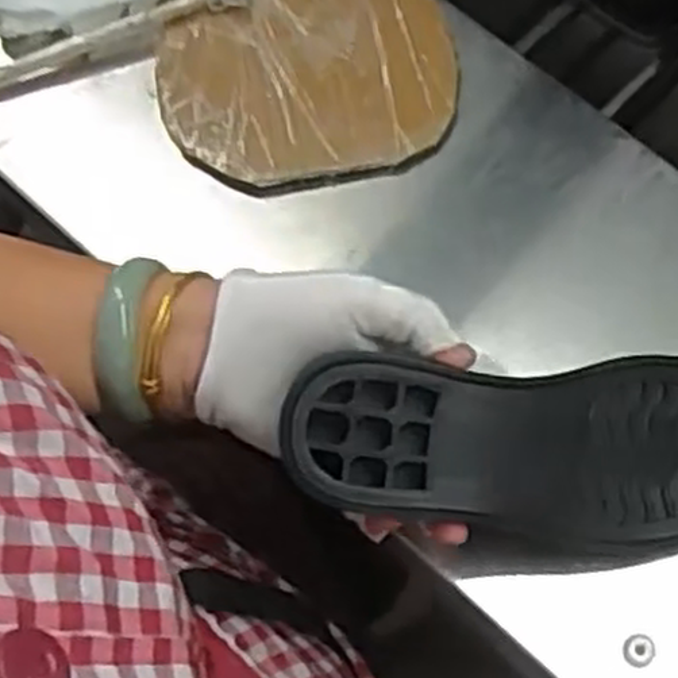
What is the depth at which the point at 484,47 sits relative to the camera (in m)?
0.576

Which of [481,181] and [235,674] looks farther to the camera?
[481,181]

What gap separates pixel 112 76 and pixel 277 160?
11.0 centimetres

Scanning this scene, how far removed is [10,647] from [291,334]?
7.01 inches

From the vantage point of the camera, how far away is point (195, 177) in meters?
0.554

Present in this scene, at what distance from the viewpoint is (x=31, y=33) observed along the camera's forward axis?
578 millimetres

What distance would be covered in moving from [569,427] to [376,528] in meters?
0.092

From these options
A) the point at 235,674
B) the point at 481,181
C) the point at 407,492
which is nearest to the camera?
the point at 407,492

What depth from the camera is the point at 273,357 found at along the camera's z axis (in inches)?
16.85

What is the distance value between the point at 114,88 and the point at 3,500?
0.322 meters

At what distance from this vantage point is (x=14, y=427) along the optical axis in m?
0.329

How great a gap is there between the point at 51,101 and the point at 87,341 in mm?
185

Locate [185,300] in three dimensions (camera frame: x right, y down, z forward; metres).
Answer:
(-0.063, -0.016, 0.441)

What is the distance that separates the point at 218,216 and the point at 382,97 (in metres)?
0.107

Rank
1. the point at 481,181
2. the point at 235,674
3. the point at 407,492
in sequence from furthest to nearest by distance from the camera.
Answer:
the point at 481,181 > the point at 235,674 > the point at 407,492

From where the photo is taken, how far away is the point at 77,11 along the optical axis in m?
0.577

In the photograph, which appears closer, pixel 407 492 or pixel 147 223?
pixel 407 492

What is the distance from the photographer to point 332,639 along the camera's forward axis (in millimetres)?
551

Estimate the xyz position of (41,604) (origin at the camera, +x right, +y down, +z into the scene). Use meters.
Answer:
(-0.086, 0.077, 0.305)

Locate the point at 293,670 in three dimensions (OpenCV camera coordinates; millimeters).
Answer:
(-21, 159, 490)

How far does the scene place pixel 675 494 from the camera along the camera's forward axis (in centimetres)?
43.4

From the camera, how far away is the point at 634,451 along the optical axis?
0.430 m

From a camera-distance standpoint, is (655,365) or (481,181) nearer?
(655,365)
